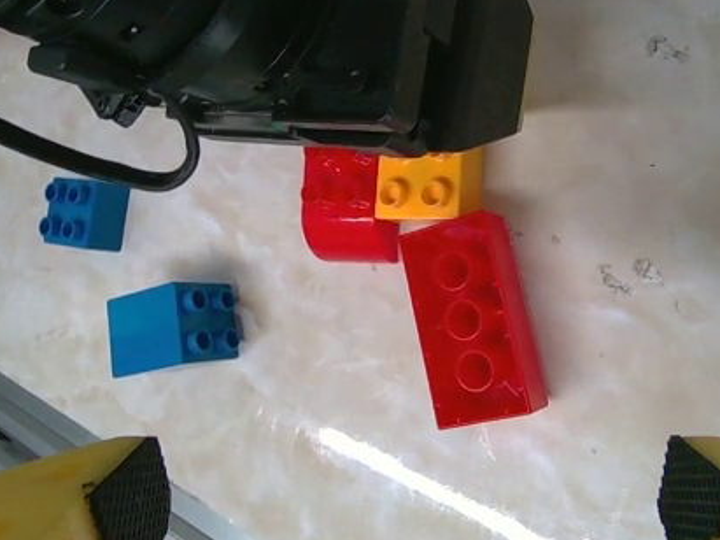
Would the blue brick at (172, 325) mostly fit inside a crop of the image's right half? no
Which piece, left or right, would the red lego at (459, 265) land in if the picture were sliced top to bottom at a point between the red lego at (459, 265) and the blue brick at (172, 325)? right
